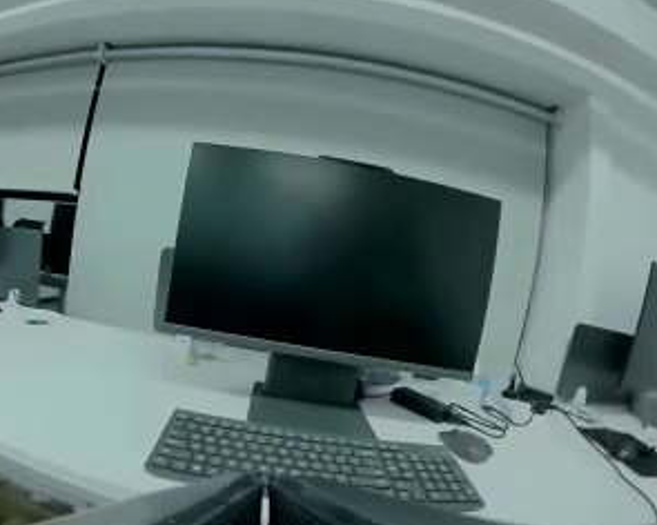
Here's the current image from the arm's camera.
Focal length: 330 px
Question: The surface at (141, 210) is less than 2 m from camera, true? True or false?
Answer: True

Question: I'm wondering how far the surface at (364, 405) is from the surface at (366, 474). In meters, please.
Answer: 0.285 m or so.

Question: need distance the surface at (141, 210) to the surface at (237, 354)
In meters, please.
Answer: I get 0.679 m.

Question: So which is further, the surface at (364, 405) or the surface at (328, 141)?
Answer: The surface at (328, 141) lies farther out.

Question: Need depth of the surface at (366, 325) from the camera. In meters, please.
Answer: I'd say 0.546 m.

